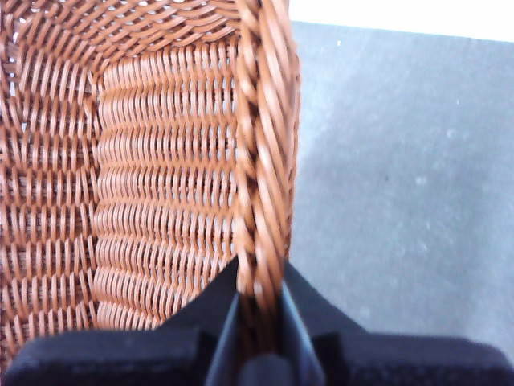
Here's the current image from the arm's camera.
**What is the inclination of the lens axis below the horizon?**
57 deg.

